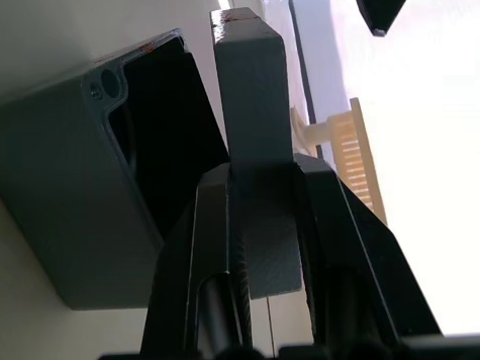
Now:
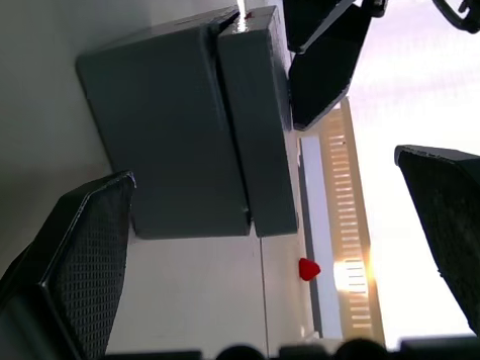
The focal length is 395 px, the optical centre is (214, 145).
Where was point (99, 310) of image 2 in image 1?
on the gripper
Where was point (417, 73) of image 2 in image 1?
[430, 65]
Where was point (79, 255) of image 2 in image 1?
on the gripper
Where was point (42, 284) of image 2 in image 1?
on the gripper
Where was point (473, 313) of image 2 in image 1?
on the gripper
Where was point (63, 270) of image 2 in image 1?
on the gripper
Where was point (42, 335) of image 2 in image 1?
on the gripper
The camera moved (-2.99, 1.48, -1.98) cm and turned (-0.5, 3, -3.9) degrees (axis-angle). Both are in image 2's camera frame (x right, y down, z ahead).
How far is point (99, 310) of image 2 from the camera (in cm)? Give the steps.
Same point in image 1: it moves with the camera, so can't triangulate
Depth: about 7.5 cm
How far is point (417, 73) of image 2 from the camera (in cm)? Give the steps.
Same point in image 1: (430, 65)
Lens distortion: small
Corrected for the turn = (430, 65) rotated by (0.5, -3, 3.9) degrees = (409, 77)
Shift in x = 409 - 417 = -8 px, too small to triangulate
Depth: about 96.8 cm
